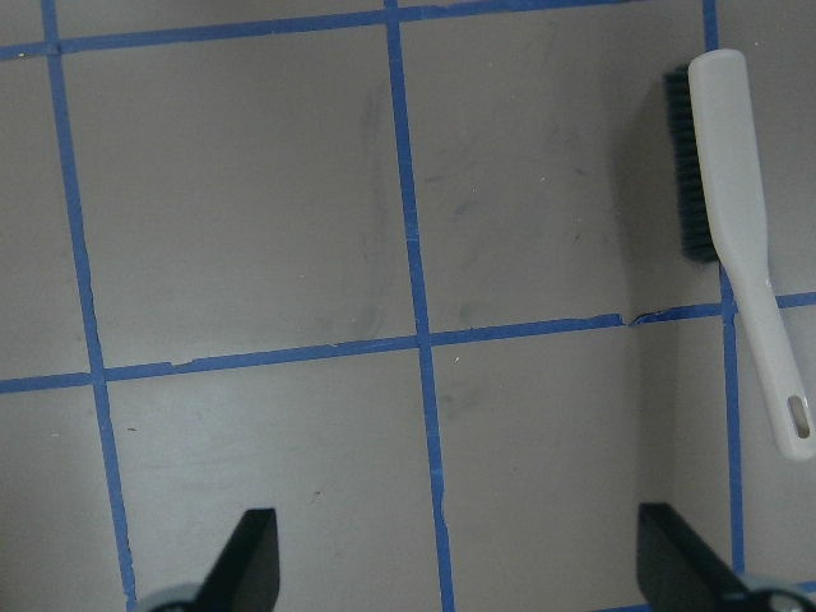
Operator: You're looking through the wrist camera. How would you move to aim straight at the brush handle @ (718, 73)?
Robot: The horizontal and vertical correction to target the brush handle @ (718, 73) is 191 millimeters to the right and 191 millimeters up.
Operator: How far must I push the gripper forward so the fingertips line up with the brush handle @ (718, 73)?
Robot: The gripper's remaining advance to be level with the brush handle @ (718, 73) is 247 millimeters.
